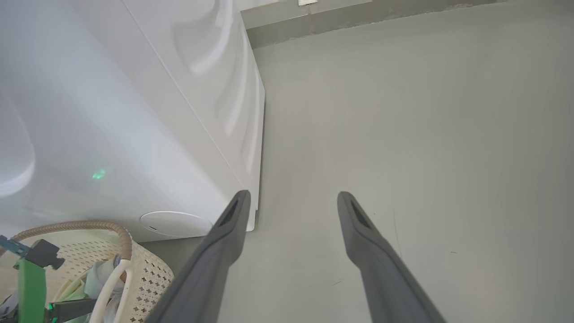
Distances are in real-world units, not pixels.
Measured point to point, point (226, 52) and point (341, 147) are 27.8 centimeters apart.
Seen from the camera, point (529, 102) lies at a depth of 42.2 centimeters.
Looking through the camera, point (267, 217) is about 39.7 centimeters away.
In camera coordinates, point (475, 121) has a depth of 42.3 centimeters.
